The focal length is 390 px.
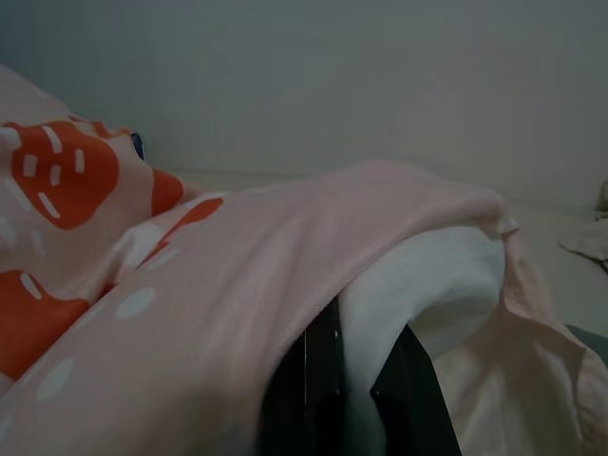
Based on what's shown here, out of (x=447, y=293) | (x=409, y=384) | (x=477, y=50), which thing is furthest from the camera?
(x=477, y=50)

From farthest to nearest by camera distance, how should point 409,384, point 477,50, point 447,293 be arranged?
point 477,50
point 447,293
point 409,384

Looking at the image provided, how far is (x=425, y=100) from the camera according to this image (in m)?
0.852

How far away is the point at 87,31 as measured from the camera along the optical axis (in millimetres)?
890

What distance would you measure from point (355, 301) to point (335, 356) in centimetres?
1.3

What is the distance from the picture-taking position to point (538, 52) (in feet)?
2.618

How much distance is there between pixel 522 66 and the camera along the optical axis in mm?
806

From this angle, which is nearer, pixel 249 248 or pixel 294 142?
pixel 249 248

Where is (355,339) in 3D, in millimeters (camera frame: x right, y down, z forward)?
(10, 21, 72)

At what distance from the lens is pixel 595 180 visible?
85.3 centimetres

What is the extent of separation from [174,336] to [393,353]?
0.044m

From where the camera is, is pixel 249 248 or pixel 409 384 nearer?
pixel 409 384

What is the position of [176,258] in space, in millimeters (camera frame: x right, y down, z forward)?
(-35, 9, 108)

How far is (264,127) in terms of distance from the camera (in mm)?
944

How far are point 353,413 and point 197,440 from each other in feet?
0.094

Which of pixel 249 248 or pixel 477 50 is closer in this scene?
pixel 249 248

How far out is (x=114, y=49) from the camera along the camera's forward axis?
2.968ft

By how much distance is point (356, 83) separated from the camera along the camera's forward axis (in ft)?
2.809

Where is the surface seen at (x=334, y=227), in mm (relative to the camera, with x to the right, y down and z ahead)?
(8, 0, 98)

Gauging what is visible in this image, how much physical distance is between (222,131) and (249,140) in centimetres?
7.1

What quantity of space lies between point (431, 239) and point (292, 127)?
34.33 inches

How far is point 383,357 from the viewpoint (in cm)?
7.0

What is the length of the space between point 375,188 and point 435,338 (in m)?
0.048
